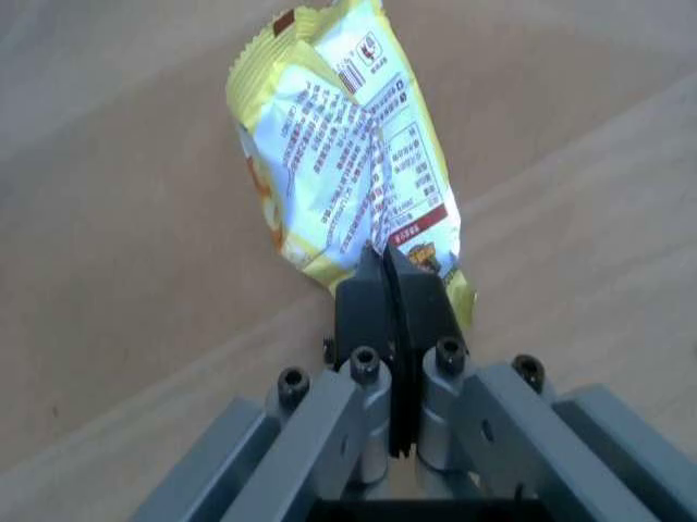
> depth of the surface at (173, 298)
149 millimetres
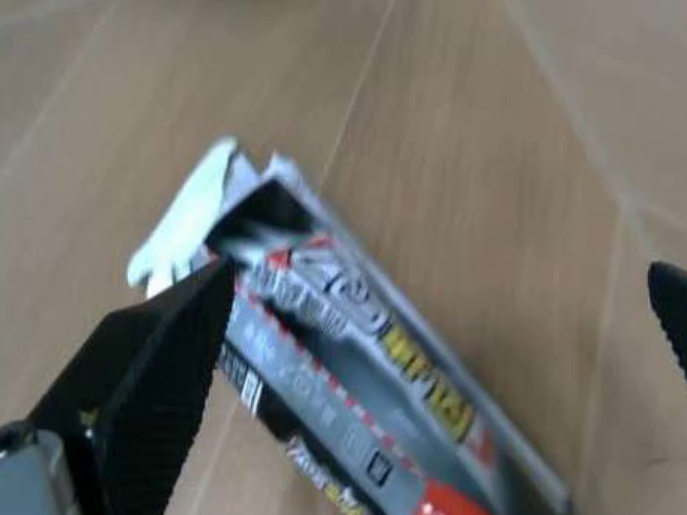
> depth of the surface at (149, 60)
265 millimetres
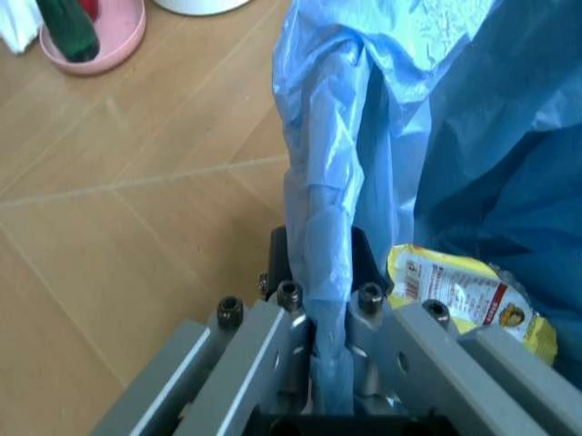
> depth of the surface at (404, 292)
199 millimetres
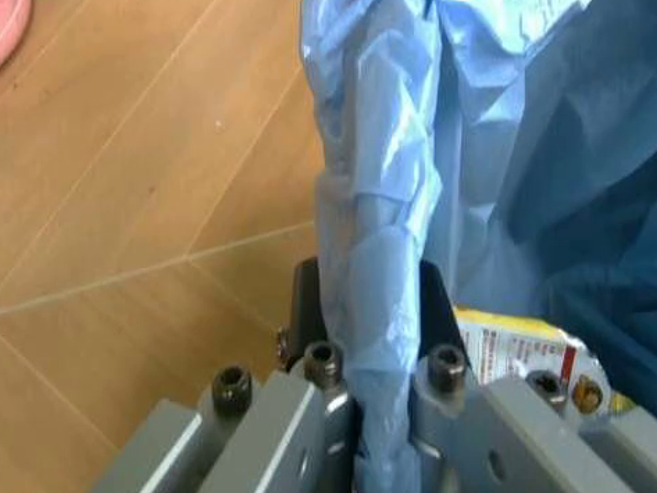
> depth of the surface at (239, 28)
555 millimetres
